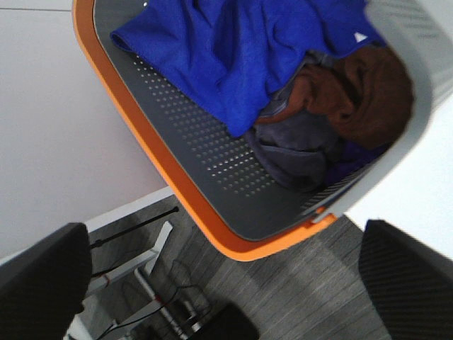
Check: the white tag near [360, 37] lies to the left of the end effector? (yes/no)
no

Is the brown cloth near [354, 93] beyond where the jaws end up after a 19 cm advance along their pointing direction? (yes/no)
yes

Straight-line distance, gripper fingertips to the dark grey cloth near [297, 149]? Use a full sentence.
The straight-line distance between the gripper tips and the dark grey cloth near [297, 149] is 31.0 cm.

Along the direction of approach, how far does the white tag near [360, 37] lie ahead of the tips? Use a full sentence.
In the gripper's forward direction, the gap from the tips to the white tag near [360, 37] measures 28.8 cm.

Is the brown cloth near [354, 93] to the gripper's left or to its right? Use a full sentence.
For alignment with the brown cloth near [354, 93], the direction of travel is right.

